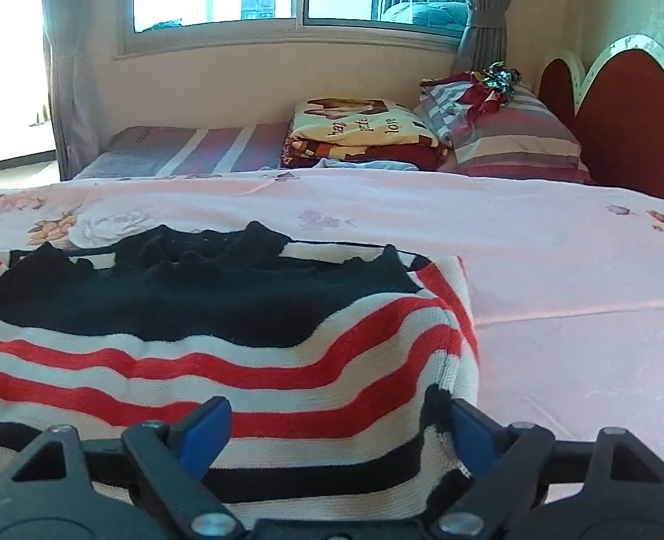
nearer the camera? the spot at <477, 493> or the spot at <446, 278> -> The spot at <477, 493>
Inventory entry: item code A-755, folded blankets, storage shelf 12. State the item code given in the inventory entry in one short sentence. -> The item code is A-755.
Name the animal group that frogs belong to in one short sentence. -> Frogs are amphibians.
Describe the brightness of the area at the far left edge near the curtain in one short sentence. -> It is very bright and washed out by light from outside.
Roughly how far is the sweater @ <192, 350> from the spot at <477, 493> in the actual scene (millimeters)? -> Approximately 204 mm
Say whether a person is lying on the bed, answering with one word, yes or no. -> No
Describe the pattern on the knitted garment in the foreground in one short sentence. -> It has horizontal stripes in red, black and off-white.
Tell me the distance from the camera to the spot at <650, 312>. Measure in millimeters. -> Approximately 305 mm
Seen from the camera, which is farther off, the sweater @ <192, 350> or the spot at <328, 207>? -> The spot at <328, 207>
